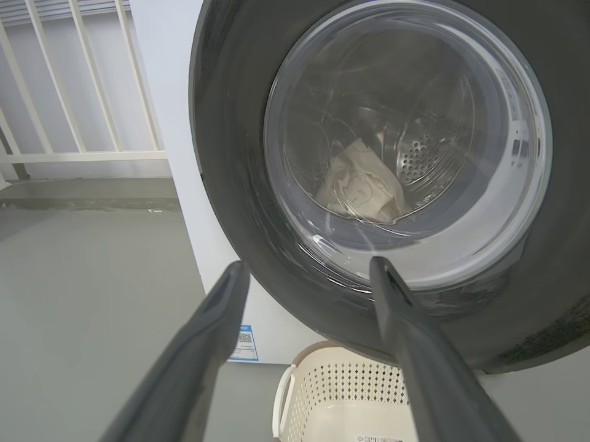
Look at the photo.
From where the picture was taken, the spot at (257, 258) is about 16.7in away.
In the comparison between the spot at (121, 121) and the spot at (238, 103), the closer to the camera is the spot at (238, 103).
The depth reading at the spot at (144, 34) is 13.1in.
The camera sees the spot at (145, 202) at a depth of 49.5in.
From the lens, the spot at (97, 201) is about 50.9in away.
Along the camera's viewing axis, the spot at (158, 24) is 12.9in out.
